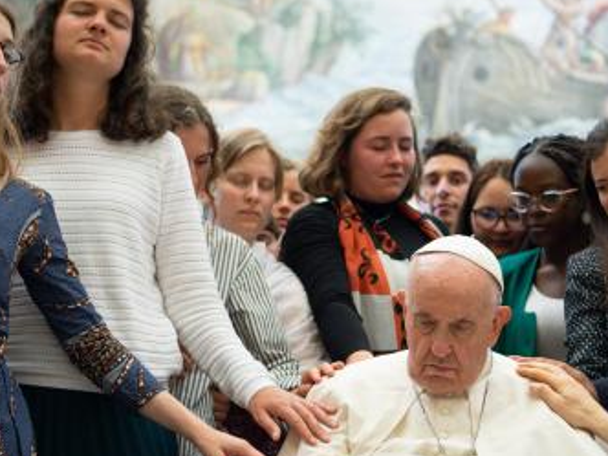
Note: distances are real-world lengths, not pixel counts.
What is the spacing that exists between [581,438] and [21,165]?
178cm

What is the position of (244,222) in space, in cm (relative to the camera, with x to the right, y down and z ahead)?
(-26, -2, 558)

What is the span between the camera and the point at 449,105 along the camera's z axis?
15792 mm

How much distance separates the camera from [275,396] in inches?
139

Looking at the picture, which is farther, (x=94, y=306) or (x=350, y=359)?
(x=350, y=359)

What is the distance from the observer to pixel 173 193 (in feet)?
12.3

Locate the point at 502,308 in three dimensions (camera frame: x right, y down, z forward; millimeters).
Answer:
(602, 244, 3826)

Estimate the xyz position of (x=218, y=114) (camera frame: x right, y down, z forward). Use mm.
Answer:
(-1057, -1414, 15959)

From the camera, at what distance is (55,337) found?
345 cm

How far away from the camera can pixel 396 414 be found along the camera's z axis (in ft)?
12.3

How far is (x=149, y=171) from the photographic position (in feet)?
12.2

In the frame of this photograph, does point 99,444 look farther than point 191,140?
No

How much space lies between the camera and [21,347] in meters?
3.47

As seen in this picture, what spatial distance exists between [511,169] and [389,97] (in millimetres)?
844

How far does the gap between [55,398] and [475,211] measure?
2.56 metres

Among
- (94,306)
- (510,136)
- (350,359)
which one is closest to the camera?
(94,306)

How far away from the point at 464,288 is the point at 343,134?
147 cm

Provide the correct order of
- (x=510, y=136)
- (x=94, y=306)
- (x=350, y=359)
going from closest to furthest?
(x=94, y=306) → (x=350, y=359) → (x=510, y=136)

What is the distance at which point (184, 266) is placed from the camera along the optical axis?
3.69m

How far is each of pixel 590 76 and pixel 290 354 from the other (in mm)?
11980

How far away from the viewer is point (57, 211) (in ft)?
11.8

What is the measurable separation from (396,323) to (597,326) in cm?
73

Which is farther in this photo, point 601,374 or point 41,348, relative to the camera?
point 601,374
